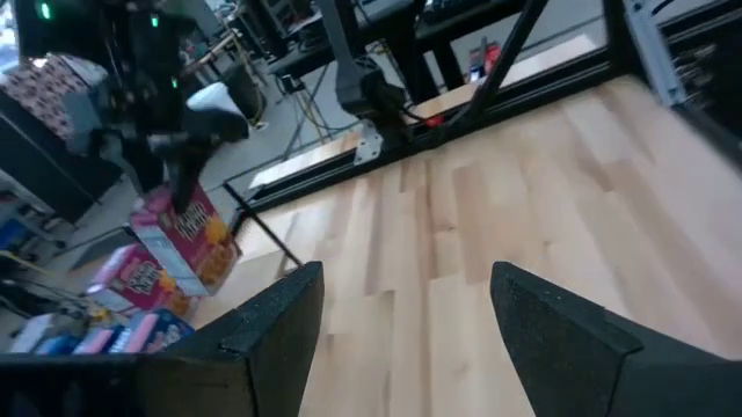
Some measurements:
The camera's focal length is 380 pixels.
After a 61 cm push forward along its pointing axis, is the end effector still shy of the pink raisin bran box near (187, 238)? No
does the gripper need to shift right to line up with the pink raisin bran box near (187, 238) No
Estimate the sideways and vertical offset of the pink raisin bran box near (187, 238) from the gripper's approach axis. 21.3 cm to the left and 10.9 cm down
